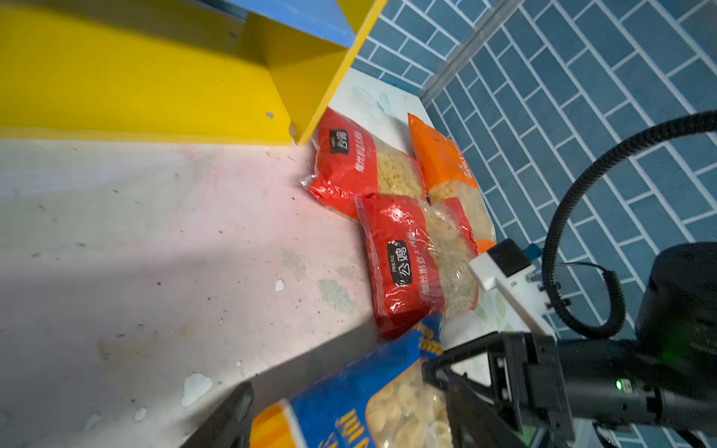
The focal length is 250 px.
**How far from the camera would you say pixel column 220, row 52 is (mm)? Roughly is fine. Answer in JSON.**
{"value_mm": 319}

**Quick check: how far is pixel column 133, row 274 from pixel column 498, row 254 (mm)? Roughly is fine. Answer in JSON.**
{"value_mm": 299}

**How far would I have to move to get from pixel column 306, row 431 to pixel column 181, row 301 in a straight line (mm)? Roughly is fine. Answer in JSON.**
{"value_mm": 135}

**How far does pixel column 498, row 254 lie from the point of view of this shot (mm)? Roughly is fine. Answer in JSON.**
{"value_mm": 222}

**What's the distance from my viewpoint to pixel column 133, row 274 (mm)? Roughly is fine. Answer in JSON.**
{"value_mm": 192}

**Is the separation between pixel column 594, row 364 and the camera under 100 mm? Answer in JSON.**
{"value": false}

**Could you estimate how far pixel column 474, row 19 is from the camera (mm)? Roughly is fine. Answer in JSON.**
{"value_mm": 587}

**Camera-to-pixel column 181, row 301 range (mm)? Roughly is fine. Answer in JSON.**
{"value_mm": 203}

